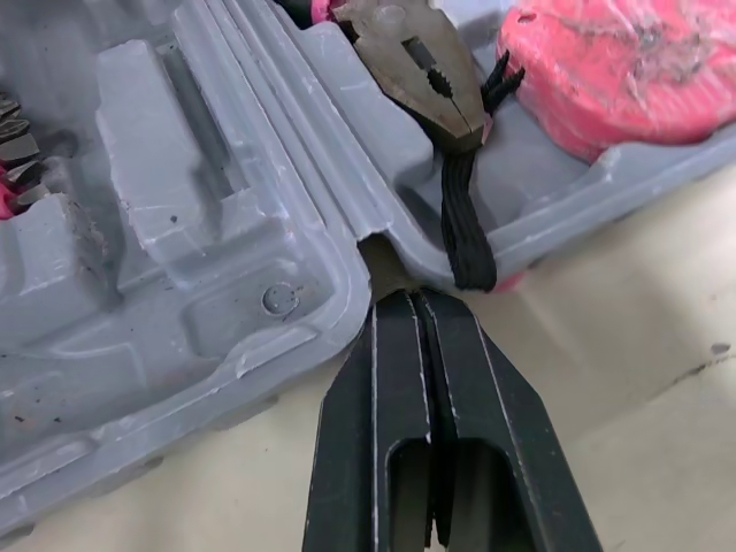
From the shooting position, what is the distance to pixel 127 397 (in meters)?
0.10

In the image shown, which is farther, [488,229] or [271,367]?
[488,229]

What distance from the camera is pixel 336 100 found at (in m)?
0.11

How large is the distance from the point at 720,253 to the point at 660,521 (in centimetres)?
6.8

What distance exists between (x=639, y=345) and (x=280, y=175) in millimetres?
94

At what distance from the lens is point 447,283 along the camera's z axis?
3.50 inches

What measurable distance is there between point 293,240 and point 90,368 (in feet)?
0.18

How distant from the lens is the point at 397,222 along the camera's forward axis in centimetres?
9.2

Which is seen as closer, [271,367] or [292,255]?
[271,367]

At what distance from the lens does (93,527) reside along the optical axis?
0.09 m

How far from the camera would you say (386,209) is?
0.308ft

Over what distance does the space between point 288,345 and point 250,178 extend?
4.8 centimetres

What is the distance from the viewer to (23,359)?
10.0 cm

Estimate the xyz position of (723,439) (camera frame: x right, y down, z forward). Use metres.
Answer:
(0.081, 0.038, 0.099)

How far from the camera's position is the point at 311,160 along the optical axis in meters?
0.10

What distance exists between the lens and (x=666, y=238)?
0.372ft

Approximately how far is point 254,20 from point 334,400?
106 mm

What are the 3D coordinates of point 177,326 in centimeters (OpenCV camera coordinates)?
(-4.3, 1.2, 10.3)

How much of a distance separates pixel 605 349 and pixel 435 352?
0.06 m

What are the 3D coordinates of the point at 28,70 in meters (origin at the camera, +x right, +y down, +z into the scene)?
(-0.099, -0.060, 0.132)
